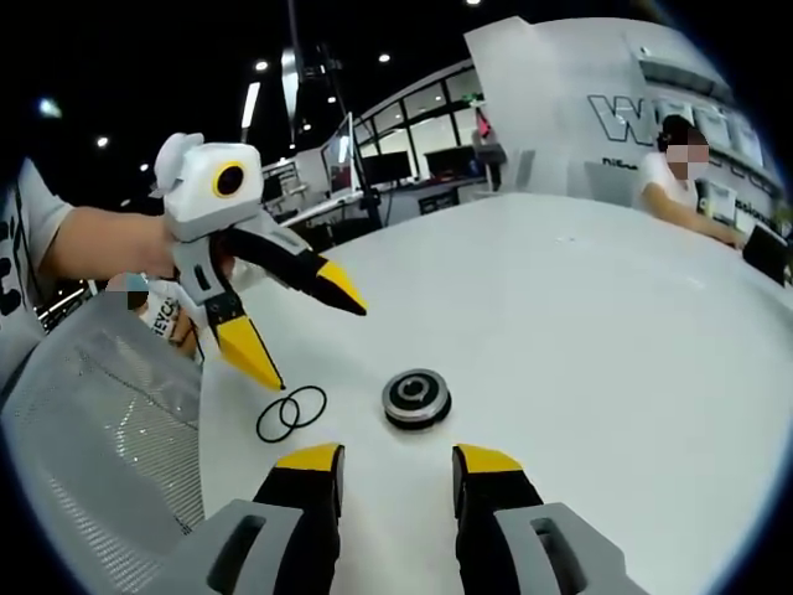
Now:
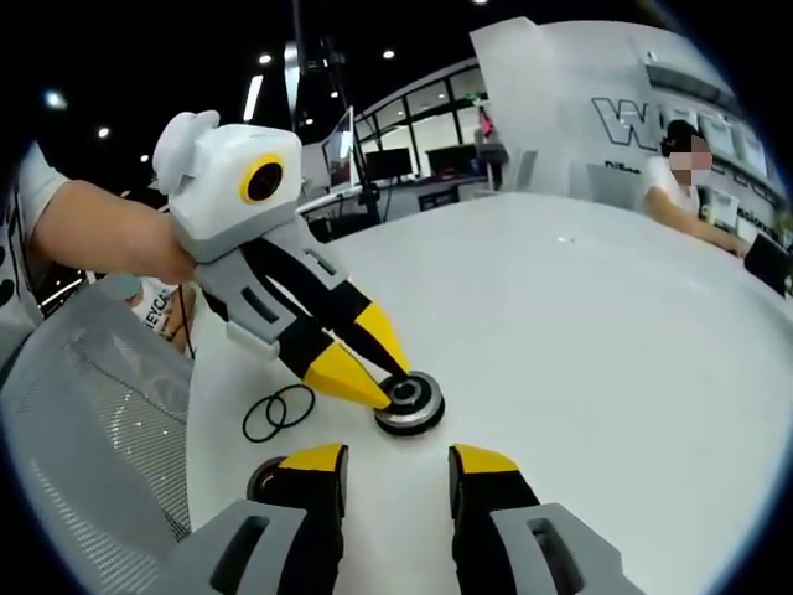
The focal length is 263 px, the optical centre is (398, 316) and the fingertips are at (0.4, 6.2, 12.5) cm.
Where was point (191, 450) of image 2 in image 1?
[204, 453]
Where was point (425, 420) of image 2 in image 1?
[432, 415]
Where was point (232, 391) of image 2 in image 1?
[244, 393]
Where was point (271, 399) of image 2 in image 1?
[284, 401]
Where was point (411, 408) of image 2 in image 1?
[419, 404]
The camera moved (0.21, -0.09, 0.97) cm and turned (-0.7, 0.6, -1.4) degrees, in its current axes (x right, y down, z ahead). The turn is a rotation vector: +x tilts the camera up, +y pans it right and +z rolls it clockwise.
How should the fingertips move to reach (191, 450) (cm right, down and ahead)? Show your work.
Same point in image 1: (204, 453)
Lens distortion: too large to triangulate
Depth ≈ 14.4 cm
Right of the camera ≈ -17.0 cm
Down from the camera ≈ 11.0 cm
Offset = (right, down, depth) − fingertips = (-17.0, 11.0, 14.4) − (0.4, 6.2, 12.5) = (-17.4, 4.8, 1.9) cm
Would closing now pinch that exact spot? no
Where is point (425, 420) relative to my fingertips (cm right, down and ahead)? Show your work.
Same point in image 1: (432, 415)
Lens distortion: small
With the camera's turn undone = (432, 415) rotated by (0.7, -0.6, 1.4) degrees = (427, 412)
Disparity in y = 412 − 420 = -8 px, too small to triangulate
Depth ≈ 13.6 cm
Right of the camera ≈ 1.4 cm
Down from the camera ≈ 5.7 cm
Offset = (right, down, depth) − fingertips = (1.4, 5.7, 13.6) − (0.4, 6.2, 12.5) = (1.0, -0.5, 1.1) cm
Would closing now pinch that exact spot? maybe
